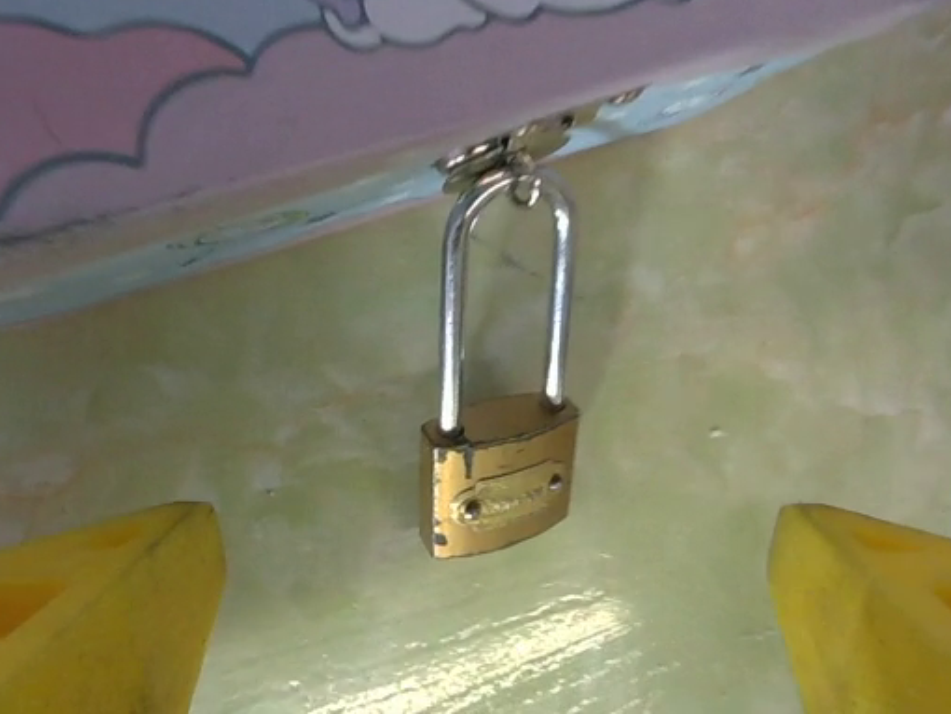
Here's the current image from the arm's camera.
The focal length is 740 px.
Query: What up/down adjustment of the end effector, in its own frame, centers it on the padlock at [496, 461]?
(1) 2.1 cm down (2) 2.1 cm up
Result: 1
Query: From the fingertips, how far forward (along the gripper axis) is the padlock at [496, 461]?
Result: 2.8 cm.
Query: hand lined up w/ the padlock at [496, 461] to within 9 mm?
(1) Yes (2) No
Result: 2
